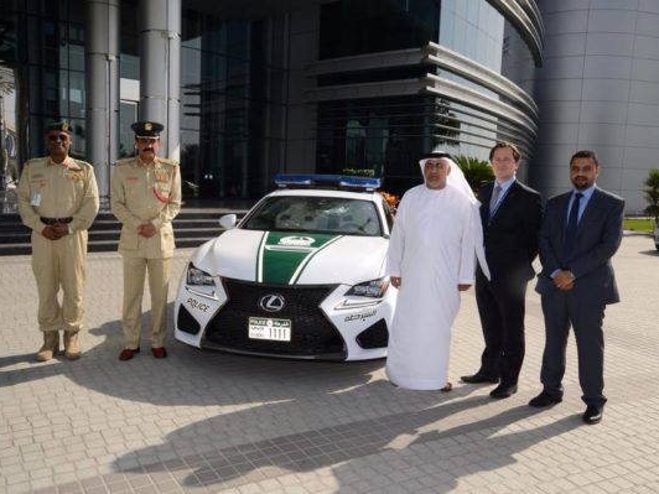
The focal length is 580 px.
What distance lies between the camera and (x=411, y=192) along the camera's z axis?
15.3ft

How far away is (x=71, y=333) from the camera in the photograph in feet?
16.7

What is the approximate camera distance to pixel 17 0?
17999mm

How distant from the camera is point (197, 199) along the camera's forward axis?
830 inches

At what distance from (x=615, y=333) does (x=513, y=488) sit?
176 inches

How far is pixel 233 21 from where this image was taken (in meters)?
23.6

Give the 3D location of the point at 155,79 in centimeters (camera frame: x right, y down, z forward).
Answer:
(-422, -406, 1393)

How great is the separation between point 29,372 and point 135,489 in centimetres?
222

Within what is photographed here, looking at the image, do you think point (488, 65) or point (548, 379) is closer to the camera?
point (548, 379)

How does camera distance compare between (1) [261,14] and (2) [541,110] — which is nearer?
(1) [261,14]

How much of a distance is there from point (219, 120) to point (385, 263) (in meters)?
19.6

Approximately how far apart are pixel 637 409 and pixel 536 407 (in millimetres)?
813

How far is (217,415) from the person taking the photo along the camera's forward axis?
3.99m

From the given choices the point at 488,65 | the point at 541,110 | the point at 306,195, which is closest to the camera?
the point at 306,195

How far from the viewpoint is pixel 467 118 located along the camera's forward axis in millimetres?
22770

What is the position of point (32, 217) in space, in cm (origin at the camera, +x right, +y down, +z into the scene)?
(-253, -25, 488)

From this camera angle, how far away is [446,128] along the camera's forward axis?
2115cm

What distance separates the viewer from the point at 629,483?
333 centimetres

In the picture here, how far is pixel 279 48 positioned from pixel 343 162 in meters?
5.69

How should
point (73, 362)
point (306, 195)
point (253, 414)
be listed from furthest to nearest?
point (306, 195) > point (73, 362) > point (253, 414)

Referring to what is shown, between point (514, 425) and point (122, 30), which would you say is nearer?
point (514, 425)

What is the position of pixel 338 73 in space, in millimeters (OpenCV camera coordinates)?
(370, -6938, 23003)

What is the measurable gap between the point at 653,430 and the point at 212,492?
3.11m
